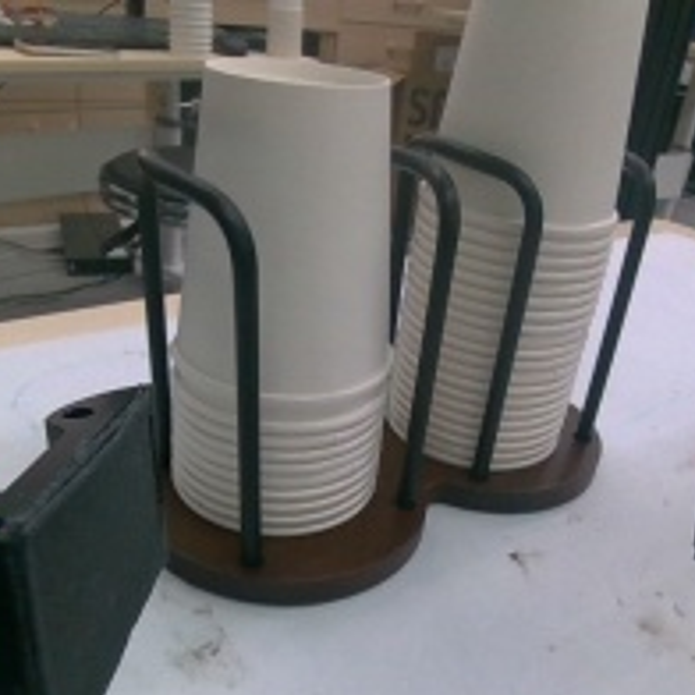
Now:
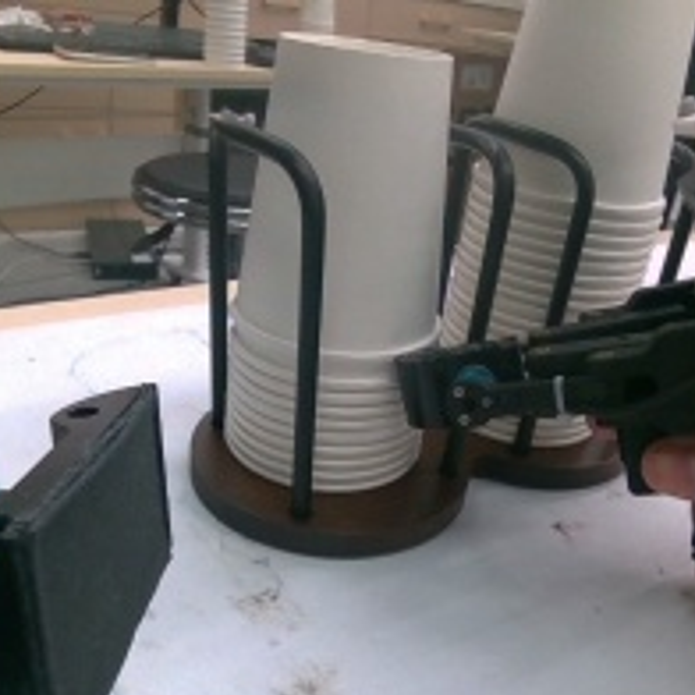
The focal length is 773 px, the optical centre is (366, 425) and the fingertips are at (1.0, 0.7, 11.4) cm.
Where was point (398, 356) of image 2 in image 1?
[344, 396]
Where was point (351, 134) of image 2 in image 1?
[284, 170]
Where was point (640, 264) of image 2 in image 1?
[593, 282]
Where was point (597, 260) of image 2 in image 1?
[549, 282]
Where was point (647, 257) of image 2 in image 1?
[601, 274]
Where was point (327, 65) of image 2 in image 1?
[257, 100]
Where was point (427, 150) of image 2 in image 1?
[366, 181]
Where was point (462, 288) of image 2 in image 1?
[414, 312]
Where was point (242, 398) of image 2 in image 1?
[187, 442]
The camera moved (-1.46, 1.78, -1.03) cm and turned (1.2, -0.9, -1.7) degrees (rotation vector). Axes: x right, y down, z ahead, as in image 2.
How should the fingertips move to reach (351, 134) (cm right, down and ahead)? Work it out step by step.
Match in image 1: (284, 170)
Lens distortion: small
Without the rotation = (284, 170) rotated by (-1.2, 0.9, 1.7) degrees = (304, 186)
Shift in y = 186 − 134 = 52 px
Pixels from centre = 186 − 425 = -239 px
Depth = (focal length × move down − pixels from centre × move ahead) / shift = (773 × 1.78 − (-239) × (-1.03)) / 52 = (1375.94 − 246.17) / 52 = 1129.77 / 52 = 21.7 cm
Right of the camera = (x − centre x) × depth / focal length = (351 − 366) × 21.7 / 773 = -0.4 cm
Down from the camera = (y − centre y) × depth / focal length = (134 − 425) × 21.7 / 773 = -8.2 cm
Offset = (right, down, depth) − fingertips = (-0.4, -8.2, 21.7) − (1.0, 0.7, 11.4) = (-1.4, -8.9, 10.3) cm
Would closing now pinch that exact spot? no
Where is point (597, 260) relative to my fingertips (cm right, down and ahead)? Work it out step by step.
Match in image 1: (549, 282)
Lens distortion: small
Without the rotation = (549, 282) rotated by (-1.2, 0.9, 1.7) degrees = (565, 304)
Shift in y = 304 − 260 = 44 px
Pixels from centre = 304 − 425 = -121 px
Depth = (focal length × move down − pixels from centre × move ahead) / shift = (773 × 1.78 − (-121) × (-1.03)) / 44 = (1375.94 − 124.63) / 44 = 1251.31 / 44 = 28.4 cm
Right of the camera = (x − centre x) × depth / focal length = (597 − 366) × 28.4 / 773 = 8.5 cm
Down from the camera = (y − centre y) × depth / focal length = (260 − 425) × 28.4 / 773 = -6.1 cm
Offset = (right, down, depth) − fingertips = (8.5, -6.1, 28.4) − (1.0, 0.7, 11.4) = (7.5, -6.8, 17.0) cm
Would closing now pinch that exact spot? no
